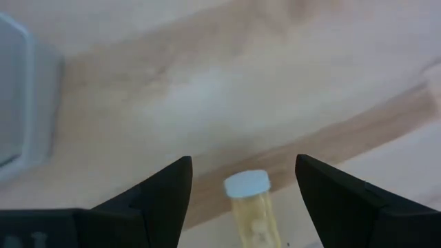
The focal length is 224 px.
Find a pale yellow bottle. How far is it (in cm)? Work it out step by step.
Pixel: (249, 199)
Edges: (233, 214), (271, 207)
Size in the image = √((271 − 233)² + (214 − 207)²) = 39 px
Real size ≈ 2.5 cm
Distance from the camera = focal length × real size / size in the image = 224 × 2.5 / 39 = 14.4 cm
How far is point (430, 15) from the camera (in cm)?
16.1
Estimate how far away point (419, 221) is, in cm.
4.5
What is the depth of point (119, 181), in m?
0.15
